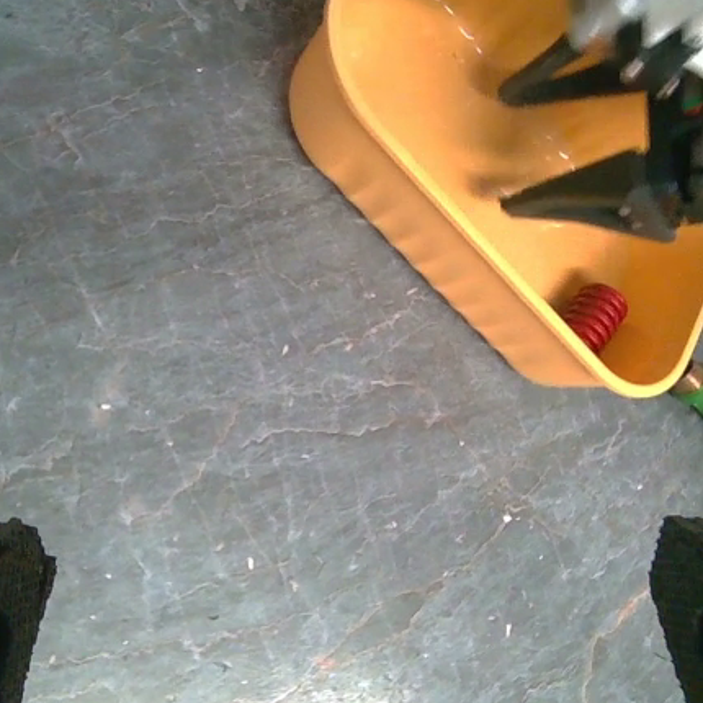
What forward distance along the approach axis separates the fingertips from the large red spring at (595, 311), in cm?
The large red spring at (595, 311) is 25.4 cm ahead.
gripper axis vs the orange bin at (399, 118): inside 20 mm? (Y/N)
N
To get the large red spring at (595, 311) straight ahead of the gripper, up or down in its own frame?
In the tool frame, the vertical direction toward the large red spring at (595, 311) is down.
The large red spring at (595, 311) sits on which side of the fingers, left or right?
right
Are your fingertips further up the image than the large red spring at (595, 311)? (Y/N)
N.
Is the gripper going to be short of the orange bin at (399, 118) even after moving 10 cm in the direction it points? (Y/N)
Y
